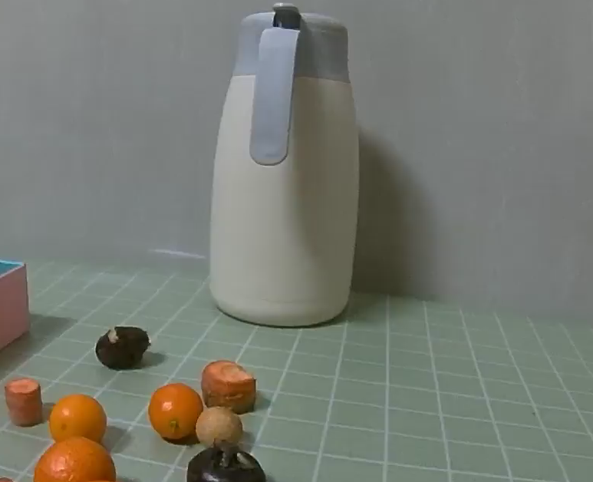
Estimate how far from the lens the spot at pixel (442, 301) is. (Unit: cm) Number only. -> 60.5
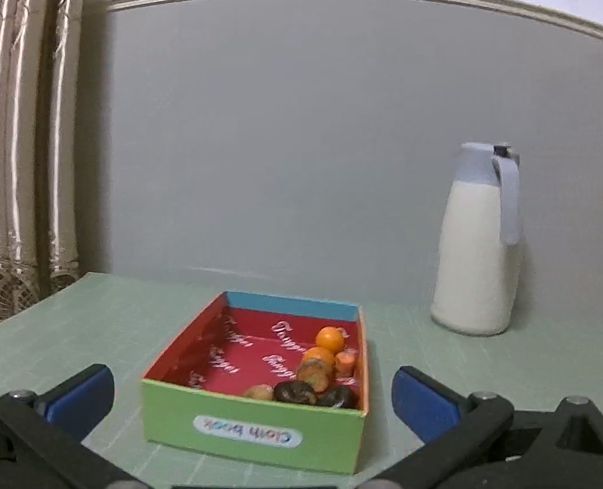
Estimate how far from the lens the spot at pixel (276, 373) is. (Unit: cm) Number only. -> 43.2
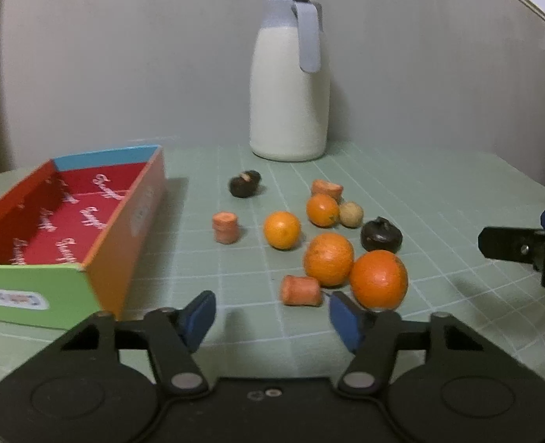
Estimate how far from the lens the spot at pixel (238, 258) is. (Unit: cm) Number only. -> 24.1
